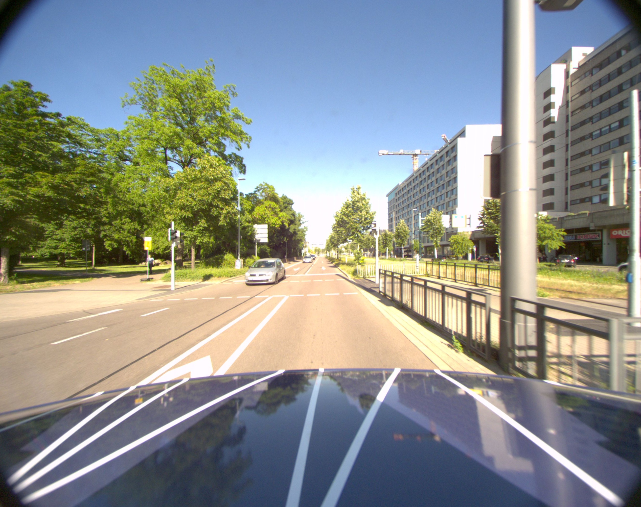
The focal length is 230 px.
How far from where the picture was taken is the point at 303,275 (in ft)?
60.2

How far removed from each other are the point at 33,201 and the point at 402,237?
41699 mm

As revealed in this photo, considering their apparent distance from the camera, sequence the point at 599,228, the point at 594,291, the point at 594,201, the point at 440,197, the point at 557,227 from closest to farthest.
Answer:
the point at 594,291, the point at 599,228, the point at 557,227, the point at 594,201, the point at 440,197

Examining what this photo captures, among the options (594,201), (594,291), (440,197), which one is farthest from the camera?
(440,197)

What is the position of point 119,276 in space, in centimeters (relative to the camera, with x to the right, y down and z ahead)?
(-1697, 171, 1892)

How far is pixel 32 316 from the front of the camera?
716cm

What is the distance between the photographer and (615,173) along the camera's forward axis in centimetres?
455

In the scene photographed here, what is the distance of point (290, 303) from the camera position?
8006mm

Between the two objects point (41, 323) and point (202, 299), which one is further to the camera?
point (202, 299)

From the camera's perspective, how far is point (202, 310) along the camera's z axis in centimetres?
740

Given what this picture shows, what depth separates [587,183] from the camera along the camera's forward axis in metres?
39.8

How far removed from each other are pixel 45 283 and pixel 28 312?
35.9ft

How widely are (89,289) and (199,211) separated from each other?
7900mm

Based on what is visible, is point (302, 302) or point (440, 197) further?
point (440, 197)

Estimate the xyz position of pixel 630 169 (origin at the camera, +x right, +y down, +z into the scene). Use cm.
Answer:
(615, -171, 449)

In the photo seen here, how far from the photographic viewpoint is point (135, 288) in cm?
1269

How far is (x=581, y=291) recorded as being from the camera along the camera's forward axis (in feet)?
29.4

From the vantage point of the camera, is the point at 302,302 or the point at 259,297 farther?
the point at 259,297

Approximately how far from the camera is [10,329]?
5.97 metres

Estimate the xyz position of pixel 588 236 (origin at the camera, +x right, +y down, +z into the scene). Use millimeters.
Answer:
(35425, -2620, 29875)

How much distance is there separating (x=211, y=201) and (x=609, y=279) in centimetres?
2390

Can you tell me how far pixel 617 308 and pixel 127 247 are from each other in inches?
2100

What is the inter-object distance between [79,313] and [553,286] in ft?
61.0
